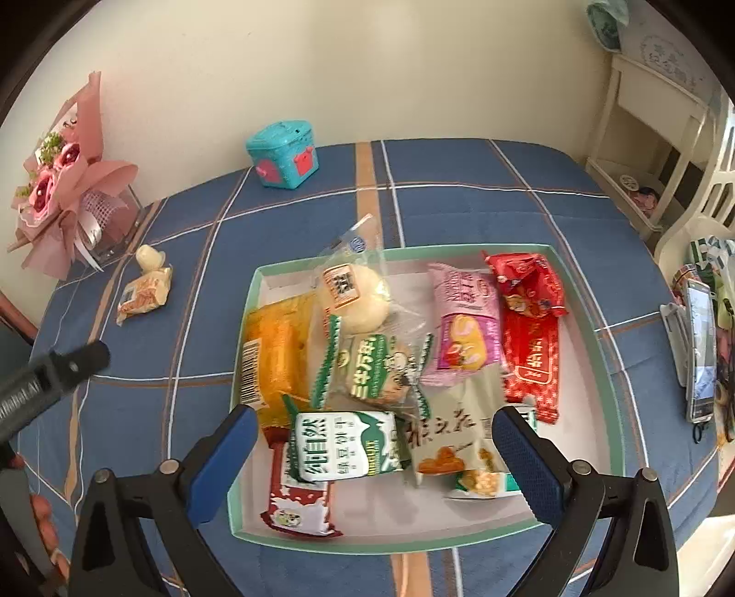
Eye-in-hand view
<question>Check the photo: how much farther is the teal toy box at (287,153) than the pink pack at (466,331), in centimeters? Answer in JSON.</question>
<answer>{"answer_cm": 12.1}</answer>
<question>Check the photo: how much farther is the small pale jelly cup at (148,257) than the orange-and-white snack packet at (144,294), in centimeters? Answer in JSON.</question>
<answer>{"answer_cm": 4.4}</answer>
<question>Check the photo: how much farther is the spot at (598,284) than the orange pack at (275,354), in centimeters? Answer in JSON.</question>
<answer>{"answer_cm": 6.0}</answer>
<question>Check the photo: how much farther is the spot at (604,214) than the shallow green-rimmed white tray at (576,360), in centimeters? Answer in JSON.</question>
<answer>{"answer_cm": 9.8}</answer>
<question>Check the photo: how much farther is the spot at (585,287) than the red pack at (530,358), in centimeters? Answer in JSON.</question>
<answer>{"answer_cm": 4.3}</answer>
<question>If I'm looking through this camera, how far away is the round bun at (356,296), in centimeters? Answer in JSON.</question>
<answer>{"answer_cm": 19.7}</answer>
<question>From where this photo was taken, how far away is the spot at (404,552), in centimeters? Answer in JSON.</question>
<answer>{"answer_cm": 12.8}</answer>
